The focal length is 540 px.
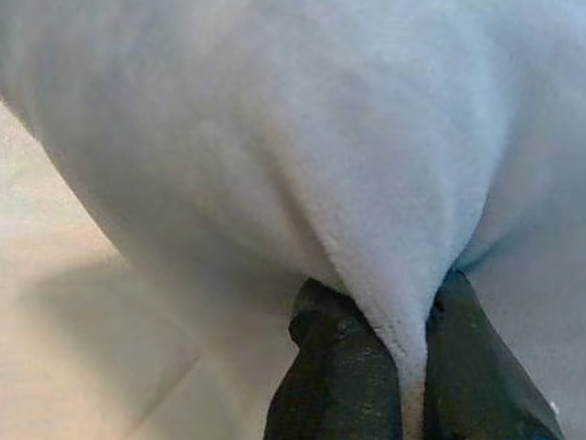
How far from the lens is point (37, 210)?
15.39 inches

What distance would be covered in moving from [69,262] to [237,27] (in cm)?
29.8

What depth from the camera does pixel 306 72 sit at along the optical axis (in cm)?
7.9

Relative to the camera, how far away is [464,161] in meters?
0.077

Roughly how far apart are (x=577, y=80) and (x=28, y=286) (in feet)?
1.068

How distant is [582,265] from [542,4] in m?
0.050

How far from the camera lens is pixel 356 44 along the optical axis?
0.081 m

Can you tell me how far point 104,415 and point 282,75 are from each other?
0.804 feet

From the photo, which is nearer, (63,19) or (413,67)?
(413,67)

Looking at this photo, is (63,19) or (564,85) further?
(63,19)

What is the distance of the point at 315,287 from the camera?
2.96 inches

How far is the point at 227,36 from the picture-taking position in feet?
0.305

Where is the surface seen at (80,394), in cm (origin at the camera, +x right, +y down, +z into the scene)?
(-10.8, 8.9, 28.3)

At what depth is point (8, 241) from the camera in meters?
0.366

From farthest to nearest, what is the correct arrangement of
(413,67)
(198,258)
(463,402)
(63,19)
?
1. (63,19)
2. (198,258)
3. (413,67)
4. (463,402)

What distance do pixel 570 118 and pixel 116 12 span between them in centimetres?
9.6

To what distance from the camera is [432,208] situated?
0.072 metres

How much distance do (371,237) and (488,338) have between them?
0.019 m

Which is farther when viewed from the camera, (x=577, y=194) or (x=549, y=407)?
(x=577, y=194)

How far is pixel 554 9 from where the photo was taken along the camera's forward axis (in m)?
0.100

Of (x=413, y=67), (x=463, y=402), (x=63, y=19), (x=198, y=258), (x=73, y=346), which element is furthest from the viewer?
(x=73, y=346)

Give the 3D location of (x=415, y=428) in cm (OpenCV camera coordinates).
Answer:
(1.5, 2.6, 6.5)

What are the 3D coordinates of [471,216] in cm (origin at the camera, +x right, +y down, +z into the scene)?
(2.6, -0.1, 7.8)
